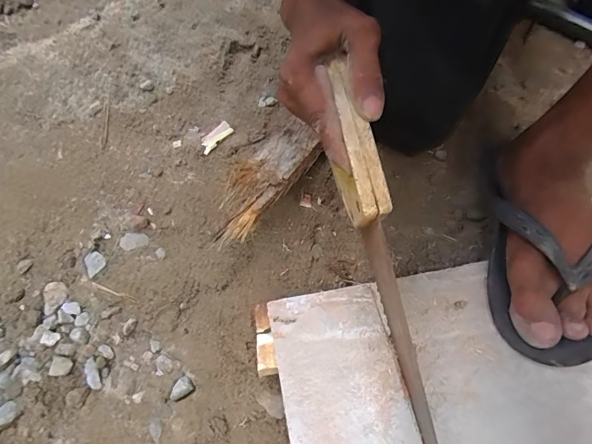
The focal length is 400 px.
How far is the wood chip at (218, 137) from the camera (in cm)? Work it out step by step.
Edges: (203, 153), (232, 128)
Actual span ≈ 4.3 cm
Span in pixels = sqrt((232 - 203)^2 + (153 - 128)^2) = 38 px
Distance = focal length * actual span / span in pixels = 400 * 4.3 / 38 = 45.3 cm
